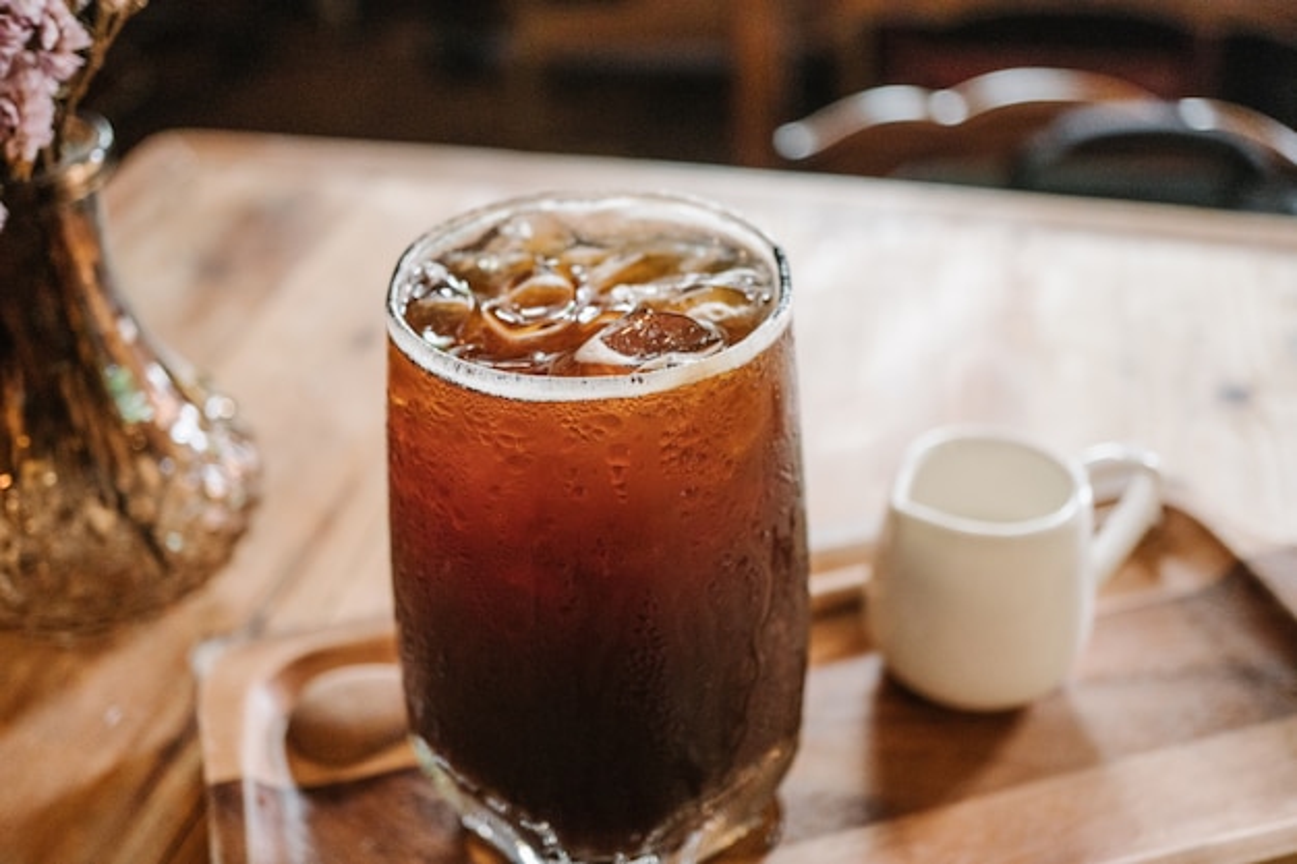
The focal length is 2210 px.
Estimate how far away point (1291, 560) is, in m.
0.54
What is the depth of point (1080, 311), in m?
0.68
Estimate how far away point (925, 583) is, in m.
0.49
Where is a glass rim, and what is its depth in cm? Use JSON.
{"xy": [585, 382], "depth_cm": 40.3}
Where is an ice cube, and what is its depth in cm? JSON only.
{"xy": [651, 340], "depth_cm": 42.0}
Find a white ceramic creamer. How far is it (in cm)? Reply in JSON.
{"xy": [999, 562], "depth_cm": 48.1}
